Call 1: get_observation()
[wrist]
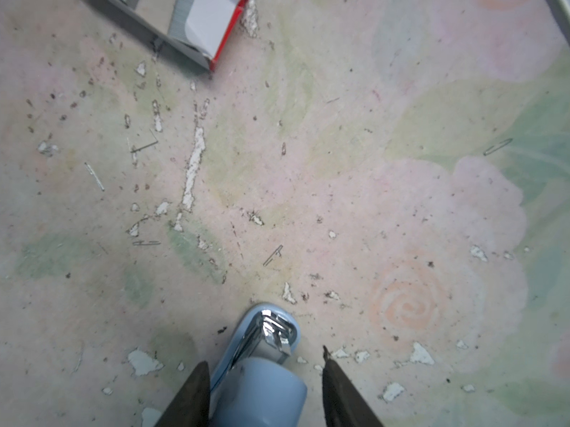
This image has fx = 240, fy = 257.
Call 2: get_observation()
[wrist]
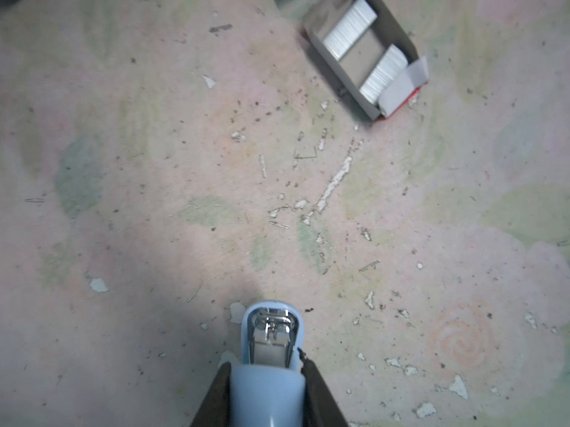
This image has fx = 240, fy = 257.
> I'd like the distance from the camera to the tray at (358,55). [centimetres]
13.6 cm
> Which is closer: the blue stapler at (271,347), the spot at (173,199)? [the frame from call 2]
the blue stapler at (271,347)
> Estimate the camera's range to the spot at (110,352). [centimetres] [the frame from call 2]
14.8 cm
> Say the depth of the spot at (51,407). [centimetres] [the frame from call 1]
11.0 cm
